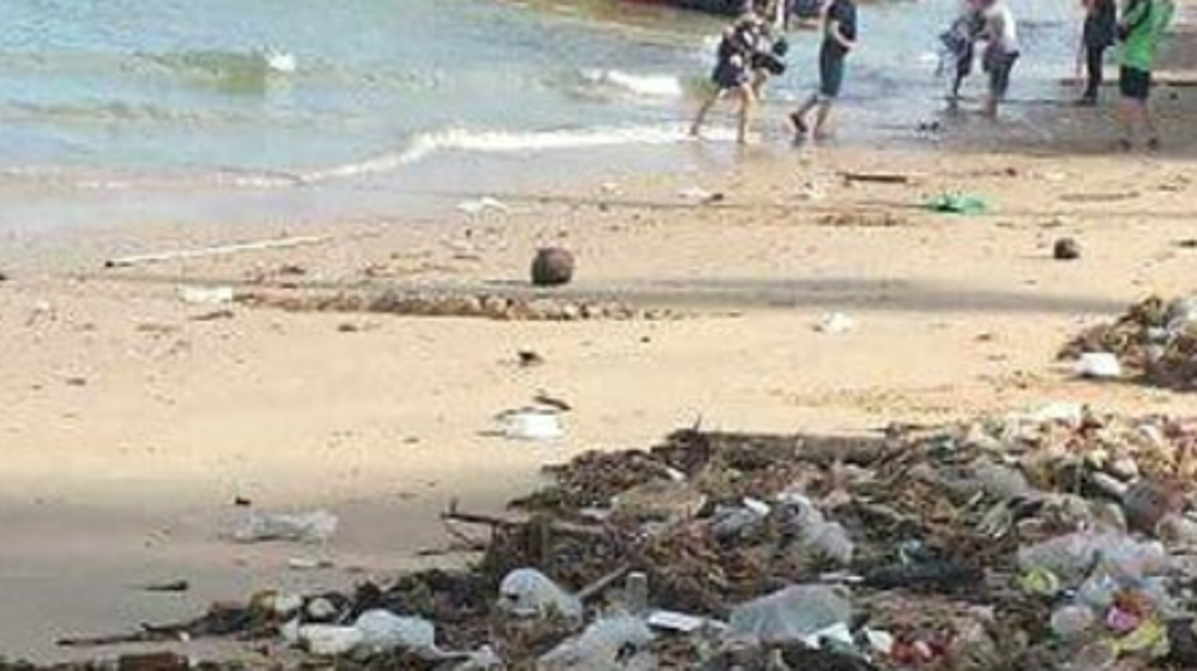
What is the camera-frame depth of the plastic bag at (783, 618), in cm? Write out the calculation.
Opposite edges: (726, 622), (854, 610)
True size parallel to the image plane ≈ 30.1 cm
Size in the image = sqrt((854 - 726)^2 + (622 - 610)^2) = 129 px
Focal length ≈ 2780 px
Distance = focal length * true size / size in the image = 2780 * 30.1 / 129 = 648.7 cm
